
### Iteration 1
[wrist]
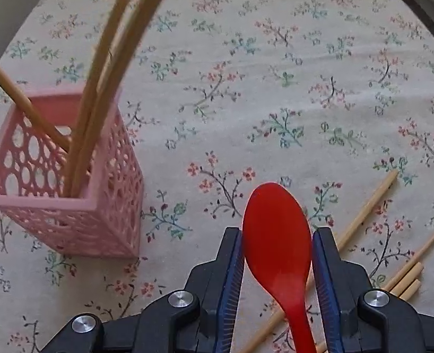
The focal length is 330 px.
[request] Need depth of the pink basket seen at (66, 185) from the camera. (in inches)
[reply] 8 inches.
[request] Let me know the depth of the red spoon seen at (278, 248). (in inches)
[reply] 4 inches.
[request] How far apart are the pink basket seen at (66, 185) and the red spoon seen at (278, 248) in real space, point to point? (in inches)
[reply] 6 inches.

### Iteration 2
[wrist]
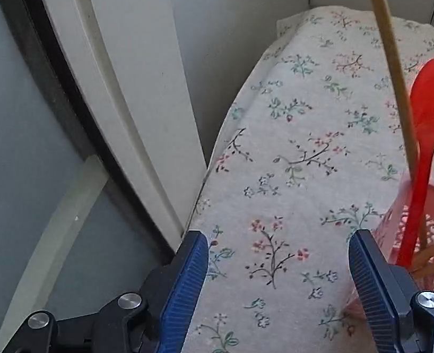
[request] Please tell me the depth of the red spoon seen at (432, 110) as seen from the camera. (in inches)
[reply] 5 inches.
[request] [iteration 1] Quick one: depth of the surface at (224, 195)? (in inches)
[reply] 10 inches.

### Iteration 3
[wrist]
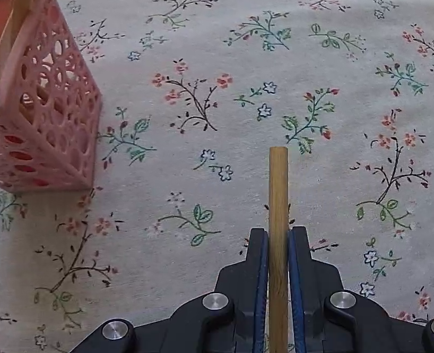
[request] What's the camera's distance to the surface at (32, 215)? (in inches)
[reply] 7 inches.
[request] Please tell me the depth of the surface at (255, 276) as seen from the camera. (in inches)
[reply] 3 inches.
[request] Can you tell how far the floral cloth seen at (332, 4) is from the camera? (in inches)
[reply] 9 inches.
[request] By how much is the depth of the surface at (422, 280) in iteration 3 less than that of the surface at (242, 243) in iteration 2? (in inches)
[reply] 4 inches.
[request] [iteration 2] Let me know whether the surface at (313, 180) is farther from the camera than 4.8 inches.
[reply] Yep.

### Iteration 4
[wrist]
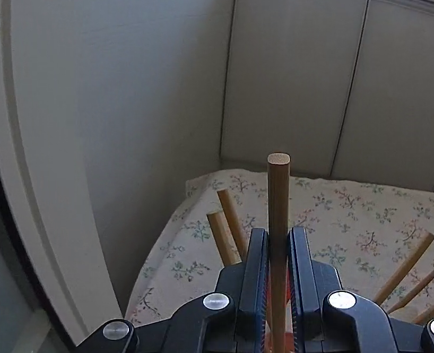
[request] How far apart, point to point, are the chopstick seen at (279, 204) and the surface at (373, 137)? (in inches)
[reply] 39 inches.
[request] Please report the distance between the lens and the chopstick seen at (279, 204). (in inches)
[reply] 5 inches.
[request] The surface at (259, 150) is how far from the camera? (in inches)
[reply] 44 inches.
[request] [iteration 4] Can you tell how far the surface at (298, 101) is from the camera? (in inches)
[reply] 39 inches.
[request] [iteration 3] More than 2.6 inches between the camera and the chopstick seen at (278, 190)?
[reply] Yep.
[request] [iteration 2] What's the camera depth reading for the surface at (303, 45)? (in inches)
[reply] 16 inches.
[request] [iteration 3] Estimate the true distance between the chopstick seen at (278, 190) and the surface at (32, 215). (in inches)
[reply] 6 inches.
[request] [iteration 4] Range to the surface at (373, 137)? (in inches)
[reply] 39 inches.
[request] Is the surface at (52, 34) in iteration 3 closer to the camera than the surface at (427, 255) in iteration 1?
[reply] Yep.
